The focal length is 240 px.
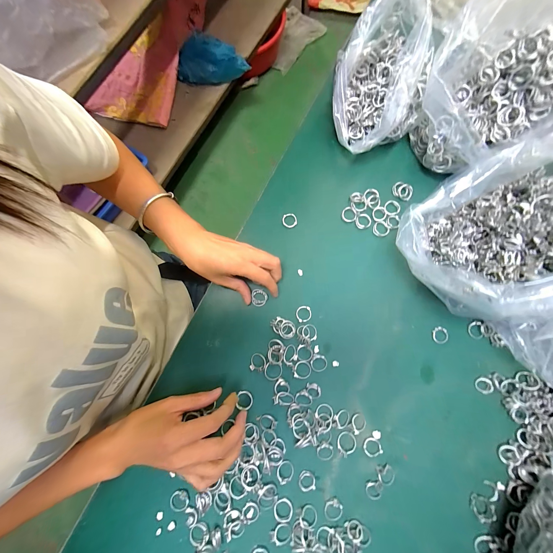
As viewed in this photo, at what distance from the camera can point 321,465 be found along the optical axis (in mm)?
296

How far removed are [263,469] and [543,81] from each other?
1.802 feet

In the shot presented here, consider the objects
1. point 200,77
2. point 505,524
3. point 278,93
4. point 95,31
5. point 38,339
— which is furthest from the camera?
point 278,93

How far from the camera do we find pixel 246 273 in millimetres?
284

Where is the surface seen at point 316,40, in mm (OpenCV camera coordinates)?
(208, -1215, 1240)

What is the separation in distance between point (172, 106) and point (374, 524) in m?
1.297

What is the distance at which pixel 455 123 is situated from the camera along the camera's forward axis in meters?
0.318

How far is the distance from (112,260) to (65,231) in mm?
53

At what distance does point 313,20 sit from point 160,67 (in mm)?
840

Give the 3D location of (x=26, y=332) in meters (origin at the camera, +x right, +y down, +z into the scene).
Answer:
(-0.166, 0.038, 0.161)

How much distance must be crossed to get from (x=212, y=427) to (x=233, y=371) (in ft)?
0.251

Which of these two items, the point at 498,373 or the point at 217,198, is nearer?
the point at 498,373

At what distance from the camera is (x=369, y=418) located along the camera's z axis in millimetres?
304

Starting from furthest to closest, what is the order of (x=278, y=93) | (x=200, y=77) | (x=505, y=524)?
(x=278, y=93) → (x=200, y=77) → (x=505, y=524)

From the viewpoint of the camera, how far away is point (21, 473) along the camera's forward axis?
178 mm

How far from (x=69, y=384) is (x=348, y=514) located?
13.11 inches

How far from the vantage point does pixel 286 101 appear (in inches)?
47.63

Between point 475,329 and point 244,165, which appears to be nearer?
point 475,329

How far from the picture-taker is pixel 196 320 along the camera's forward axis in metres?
0.336

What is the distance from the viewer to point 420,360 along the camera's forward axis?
0.320 meters

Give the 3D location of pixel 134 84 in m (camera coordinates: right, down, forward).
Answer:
(-0.592, -0.802, 1.008)

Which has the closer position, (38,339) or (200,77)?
(38,339)

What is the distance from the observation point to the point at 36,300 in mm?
161
